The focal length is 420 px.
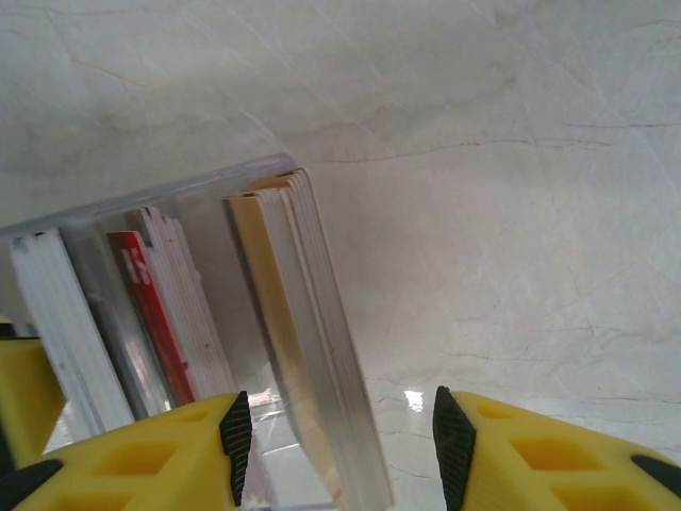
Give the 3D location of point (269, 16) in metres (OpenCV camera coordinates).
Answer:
(-0.024, -0.087, 0.149)

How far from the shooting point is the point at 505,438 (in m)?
0.069

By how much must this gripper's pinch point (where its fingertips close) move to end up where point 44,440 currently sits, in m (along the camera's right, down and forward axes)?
(-0.085, 0.017, 0.026)

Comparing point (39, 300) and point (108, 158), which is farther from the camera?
point (108, 158)

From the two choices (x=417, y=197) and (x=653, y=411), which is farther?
(x=653, y=411)

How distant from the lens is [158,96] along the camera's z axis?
15.4 cm

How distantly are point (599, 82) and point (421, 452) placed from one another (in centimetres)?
17.0

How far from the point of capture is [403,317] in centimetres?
17.6

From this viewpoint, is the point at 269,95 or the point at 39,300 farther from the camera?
the point at 269,95

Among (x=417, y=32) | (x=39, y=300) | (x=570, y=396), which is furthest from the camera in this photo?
(x=570, y=396)

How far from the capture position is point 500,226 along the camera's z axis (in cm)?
16.8

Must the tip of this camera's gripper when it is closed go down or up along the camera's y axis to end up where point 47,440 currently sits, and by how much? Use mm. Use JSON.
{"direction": "down", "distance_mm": 18}

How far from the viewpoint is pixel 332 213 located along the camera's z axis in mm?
165

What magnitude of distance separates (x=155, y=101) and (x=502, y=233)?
14.4cm

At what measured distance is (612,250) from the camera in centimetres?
17.1

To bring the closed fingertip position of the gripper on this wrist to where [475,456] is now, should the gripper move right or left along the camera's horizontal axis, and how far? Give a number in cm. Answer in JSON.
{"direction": "right", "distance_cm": 2.1}

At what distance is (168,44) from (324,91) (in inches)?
2.31

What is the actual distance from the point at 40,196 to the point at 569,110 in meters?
0.207

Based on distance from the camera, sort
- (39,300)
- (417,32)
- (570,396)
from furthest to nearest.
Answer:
(570,396) → (417,32) → (39,300)

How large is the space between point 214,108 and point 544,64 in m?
0.124

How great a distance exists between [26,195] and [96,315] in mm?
80

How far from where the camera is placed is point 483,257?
6.72 inches

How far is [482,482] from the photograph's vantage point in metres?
0.064

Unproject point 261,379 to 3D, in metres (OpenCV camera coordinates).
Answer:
(-0.032, 0.053, 0.180)

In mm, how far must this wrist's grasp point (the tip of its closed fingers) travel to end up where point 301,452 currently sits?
112

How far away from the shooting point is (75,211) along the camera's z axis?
6.40 inches

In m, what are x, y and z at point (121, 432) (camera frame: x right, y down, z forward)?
(-0.037, 0.030, 0.072)
